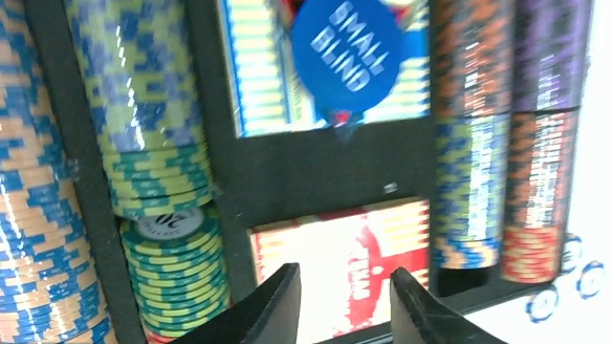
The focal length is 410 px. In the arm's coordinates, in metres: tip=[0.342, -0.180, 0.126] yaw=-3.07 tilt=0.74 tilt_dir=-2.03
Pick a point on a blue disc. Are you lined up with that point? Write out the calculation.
Blue disc: at (346, 35)
Spot straight below the gripper: (303, 244)
Error right in the picture ~ 0.015 m
Error up in the picture ~ 0.088 m
Picture right, in the arm's axes = (cos(yaw), sin(yaw)) = (cos(-3.07), sin(-3.07)) = (-0.997, -0.072)
Picture up, in the arm's axes = (-sin(yaw), cos(yaw)) = (0.072, -0.997)
Move = error right * picture right + error up * picture up = 0.015 * (-0.997, -0.072) + 0.088 * (0.072, -0.997) = (-0.009, -0.089) m
New position = tip + move = (0.342, -0.180) + (-0.009, -0.089) = (0.333, -0.269) m
Length of the move = sqrt((-0.009)**2 + (-0.089)**2) = 0.089 m
Lined up (within 0.02 m)? 0.089 >= 0.02, so no
